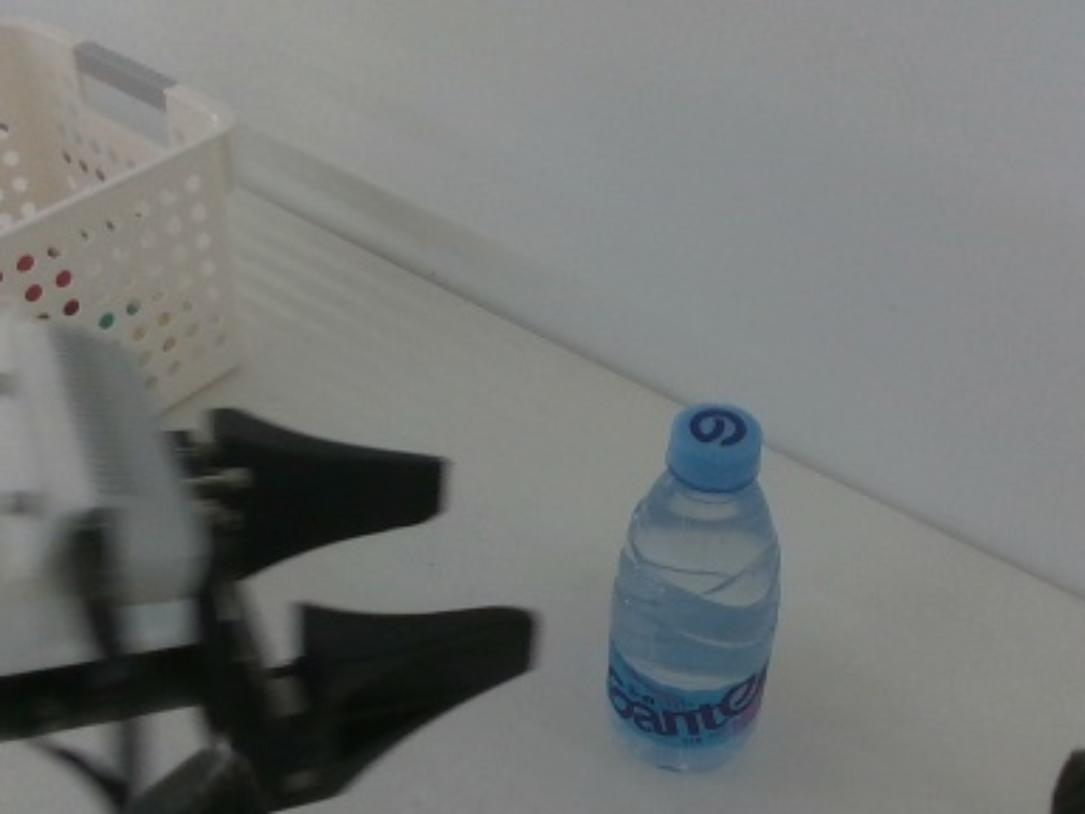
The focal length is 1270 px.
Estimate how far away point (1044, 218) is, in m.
0.516
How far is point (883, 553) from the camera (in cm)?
63.2
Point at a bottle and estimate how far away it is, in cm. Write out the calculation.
Position in the image: (697, 604)
Edges: (617, 577), (779, 597)
Span in the image = √((779 - 617)² + (597 - 577)²) = 163 px
True span ≈ 5.9 cm
Distance = focal length · true span / span in the image = 1270 · 5.9 / 163 = 46.0 cm
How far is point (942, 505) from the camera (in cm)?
63.7
